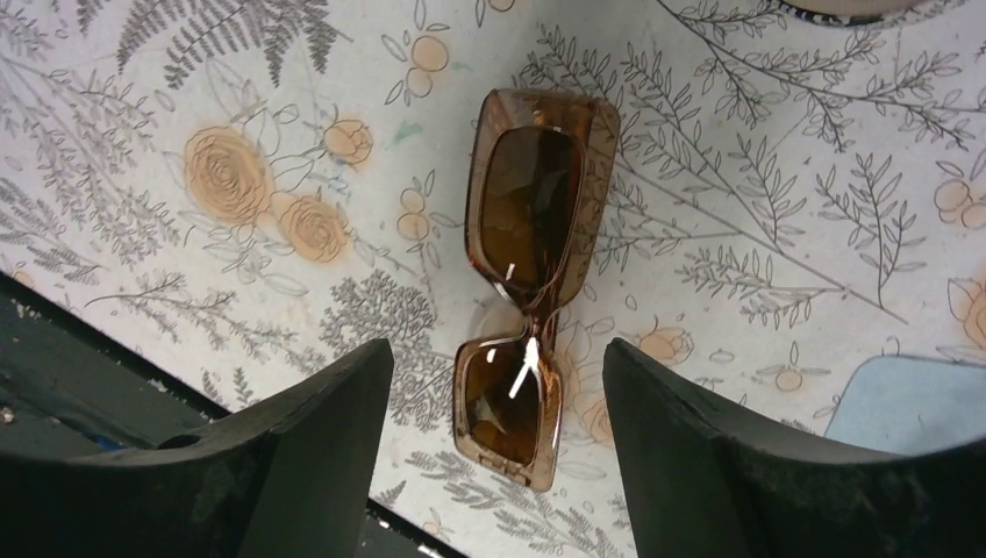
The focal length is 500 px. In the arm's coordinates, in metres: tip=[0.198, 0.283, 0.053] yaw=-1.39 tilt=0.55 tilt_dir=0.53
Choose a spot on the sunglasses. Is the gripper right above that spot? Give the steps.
Sunglasses: at (526, 280)
Spot straight below the gripper: (522, 289)
Error right in the image ≈ 0.007 m
Error up in the image ≈ 0.016 m
Image right, in the arm's axes = (cos(yaw), sin(yaw)) = (cos(-1.39), sin(-1.39)) = (0.180, -0.984)
Image up, in the arm's axes = (-sin(yaw), cos(yaw)) = (0.984, 0.180)
Move = error right * image right + error up * image up = 0.007 * (0.180, -0.984) + 0.016 * (0.984, 0.180) = (0.017, -0.004) m
New position = tip + move = (0.198, 0.283) + (0.017, -0.004) = (0.215, 0.279) m
Length of the move = sqrt(0.017^2 + (-0.004)^2) = 0.017 m
Lined up (within 0.02 m)? 0.017 < 0.02, so yes
